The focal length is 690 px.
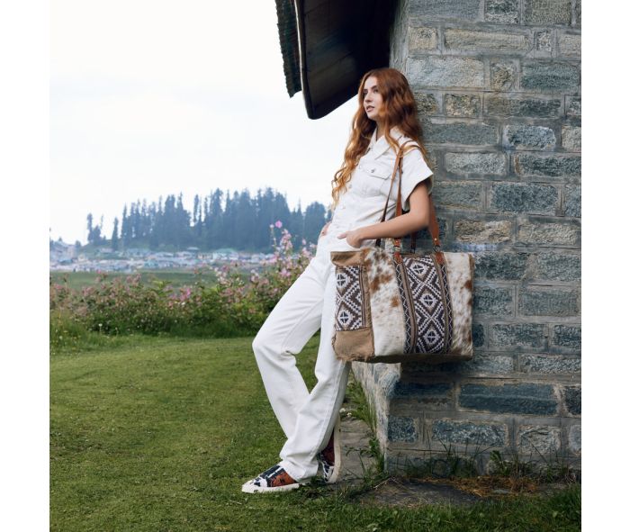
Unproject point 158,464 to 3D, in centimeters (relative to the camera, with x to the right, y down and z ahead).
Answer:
(-94, 119, 415)

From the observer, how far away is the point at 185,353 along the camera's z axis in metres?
8.18

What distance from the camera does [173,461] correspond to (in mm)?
4203

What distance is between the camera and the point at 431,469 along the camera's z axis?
12.0ft

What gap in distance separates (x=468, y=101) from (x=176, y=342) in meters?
6.68

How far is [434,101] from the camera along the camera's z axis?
3629 millimetres

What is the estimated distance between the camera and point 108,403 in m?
5.77

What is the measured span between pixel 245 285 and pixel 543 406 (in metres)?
7.94

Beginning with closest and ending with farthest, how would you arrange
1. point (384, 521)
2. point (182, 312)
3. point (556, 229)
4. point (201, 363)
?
point (384, 521)
point (556, 229)
point (201, 363)
point (182, 312)

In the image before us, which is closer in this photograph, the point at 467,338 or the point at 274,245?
the point at 467,338

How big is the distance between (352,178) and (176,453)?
6.96ft

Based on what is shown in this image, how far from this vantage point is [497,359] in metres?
3.67

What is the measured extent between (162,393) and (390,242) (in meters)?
3.03

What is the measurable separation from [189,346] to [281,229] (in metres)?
3.56

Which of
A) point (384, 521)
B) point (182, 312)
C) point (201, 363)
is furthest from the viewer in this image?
point (182, 312)

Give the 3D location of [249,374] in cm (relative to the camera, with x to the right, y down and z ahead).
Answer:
(-67, 111, 710)

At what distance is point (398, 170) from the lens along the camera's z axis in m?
3.37

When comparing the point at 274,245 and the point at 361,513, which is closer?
the point at 361,513

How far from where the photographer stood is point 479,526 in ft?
9.93

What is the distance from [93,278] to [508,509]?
10159mm

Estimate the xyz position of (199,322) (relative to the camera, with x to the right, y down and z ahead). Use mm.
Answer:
(-1735, 850, 10398)

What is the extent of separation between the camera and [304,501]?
130 inches

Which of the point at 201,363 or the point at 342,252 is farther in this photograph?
the point at 201,363
